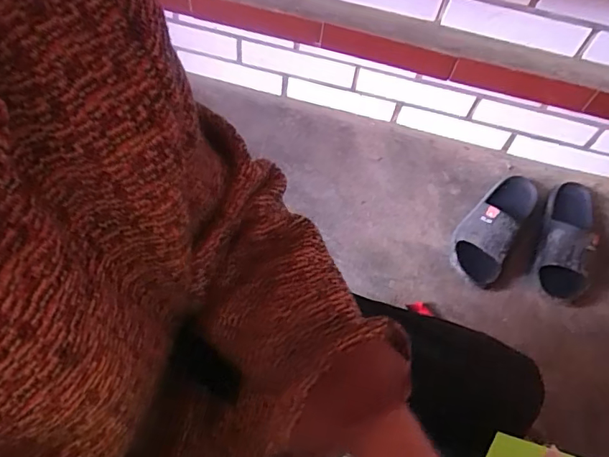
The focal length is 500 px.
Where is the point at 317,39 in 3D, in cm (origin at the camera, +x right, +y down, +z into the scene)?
(2.3, -32.7, 86.4)

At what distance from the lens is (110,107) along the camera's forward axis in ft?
0.625

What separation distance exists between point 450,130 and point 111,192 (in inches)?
37.61

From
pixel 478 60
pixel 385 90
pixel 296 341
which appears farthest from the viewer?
pixel 385 90

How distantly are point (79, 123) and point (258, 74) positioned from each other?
35.76 inches

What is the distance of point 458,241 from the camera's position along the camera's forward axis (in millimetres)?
943

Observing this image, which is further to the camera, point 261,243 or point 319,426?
point 261,243

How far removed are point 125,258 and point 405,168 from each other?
84.1cm

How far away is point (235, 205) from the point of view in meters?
0.308

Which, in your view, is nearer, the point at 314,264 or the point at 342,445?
the point at 342,445

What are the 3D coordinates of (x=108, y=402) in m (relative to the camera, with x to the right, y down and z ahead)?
(-0.088, 0.078, 0.223)

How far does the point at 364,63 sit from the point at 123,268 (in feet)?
2.611

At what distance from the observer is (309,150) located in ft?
3.304

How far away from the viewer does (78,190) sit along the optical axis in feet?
0.690

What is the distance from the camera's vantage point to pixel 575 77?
2.760 feet

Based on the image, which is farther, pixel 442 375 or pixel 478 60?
pixel 478 60

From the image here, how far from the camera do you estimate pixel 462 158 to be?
41.93 inches

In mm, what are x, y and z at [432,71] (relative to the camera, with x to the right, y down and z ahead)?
(225, -276, 875)

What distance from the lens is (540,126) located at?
0.983 metres

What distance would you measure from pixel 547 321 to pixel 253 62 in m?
0.758

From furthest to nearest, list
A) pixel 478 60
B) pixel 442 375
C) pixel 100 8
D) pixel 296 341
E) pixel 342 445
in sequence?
pixel 478 60 → pixel 442 375 → pixel 296 341 → pixel 342 445 → pixel 100 8

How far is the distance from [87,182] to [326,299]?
0.149m

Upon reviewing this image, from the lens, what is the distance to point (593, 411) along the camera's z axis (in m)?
0.873
